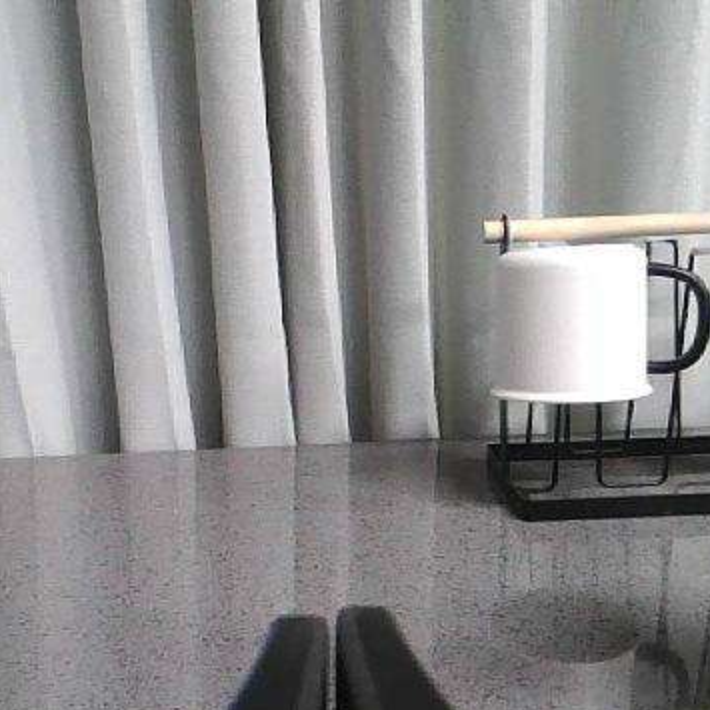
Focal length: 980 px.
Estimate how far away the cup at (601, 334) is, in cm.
54.7
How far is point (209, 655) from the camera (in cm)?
43.5
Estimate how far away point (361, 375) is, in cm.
80.6
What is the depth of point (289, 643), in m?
0.107
